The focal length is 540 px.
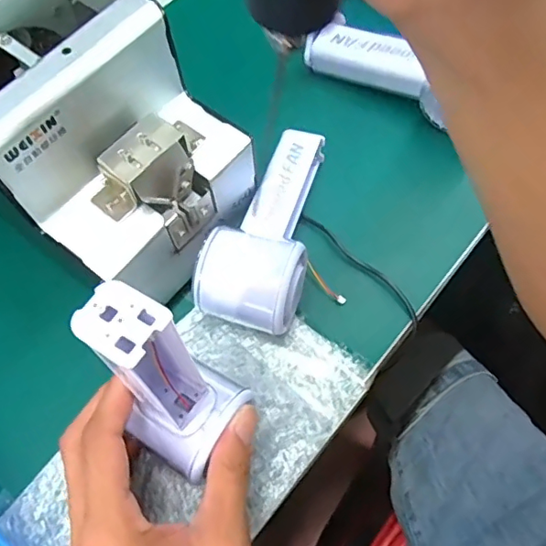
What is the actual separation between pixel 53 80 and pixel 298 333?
0.202 meters

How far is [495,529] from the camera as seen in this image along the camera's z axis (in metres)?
0.469

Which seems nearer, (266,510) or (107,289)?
(107,289)

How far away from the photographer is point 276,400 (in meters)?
0.331

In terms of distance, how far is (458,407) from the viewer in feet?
1.779

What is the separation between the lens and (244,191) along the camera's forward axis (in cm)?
35.7

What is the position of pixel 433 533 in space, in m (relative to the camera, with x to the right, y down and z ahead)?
(0.147, 0.239, 0.496)

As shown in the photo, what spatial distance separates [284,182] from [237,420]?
16.7 centimetres

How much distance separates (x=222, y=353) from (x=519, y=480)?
12.72 inches

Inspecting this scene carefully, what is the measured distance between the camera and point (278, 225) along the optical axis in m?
0.345

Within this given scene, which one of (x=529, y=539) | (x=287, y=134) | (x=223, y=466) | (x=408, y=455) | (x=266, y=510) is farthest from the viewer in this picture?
(x=408, y=455)

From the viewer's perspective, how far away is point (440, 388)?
559mm

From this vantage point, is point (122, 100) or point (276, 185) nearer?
point (122, 100)

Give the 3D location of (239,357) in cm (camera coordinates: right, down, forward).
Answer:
(-2.1, 5.4, 34.6)

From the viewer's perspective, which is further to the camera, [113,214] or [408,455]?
[408,455]

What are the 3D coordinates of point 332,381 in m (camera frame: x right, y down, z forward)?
(0.037, 0.068, 0.338)

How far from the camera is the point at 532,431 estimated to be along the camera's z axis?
534 millimetres

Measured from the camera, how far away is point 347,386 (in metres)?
0.336

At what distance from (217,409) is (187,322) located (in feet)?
0.310

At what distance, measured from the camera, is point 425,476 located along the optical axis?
0.522m

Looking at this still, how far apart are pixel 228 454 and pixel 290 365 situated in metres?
0.087

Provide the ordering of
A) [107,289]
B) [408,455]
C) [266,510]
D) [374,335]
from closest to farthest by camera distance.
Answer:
1. [107,289]
2. [266,510]
3. [374,335]
4. [408,455]

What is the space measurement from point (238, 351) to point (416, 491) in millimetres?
286
